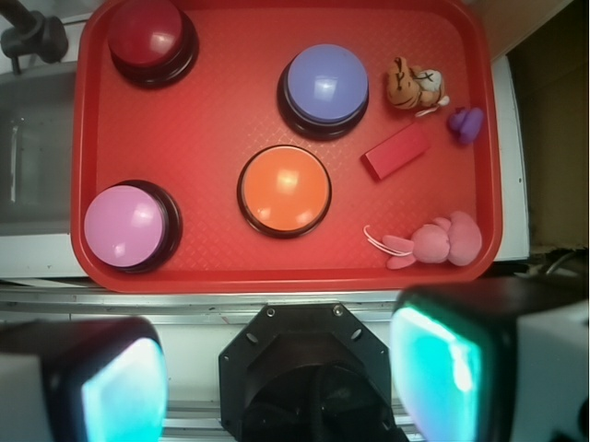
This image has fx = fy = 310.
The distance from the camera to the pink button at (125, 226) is 24.9 centimeters.
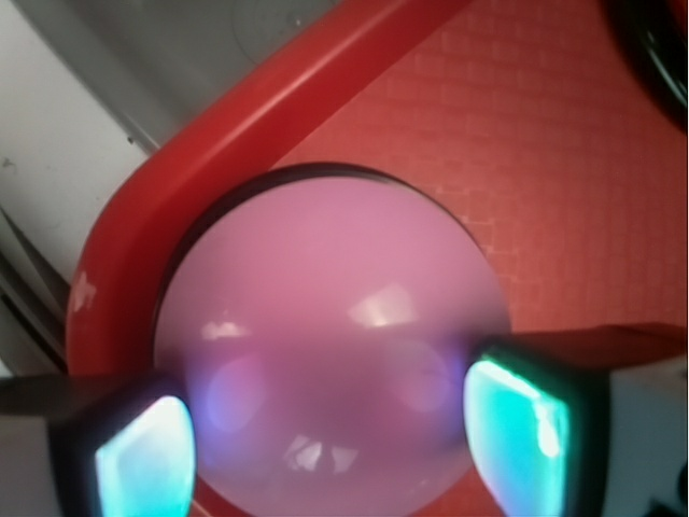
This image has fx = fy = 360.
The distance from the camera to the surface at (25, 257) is 9.9 centimeters.
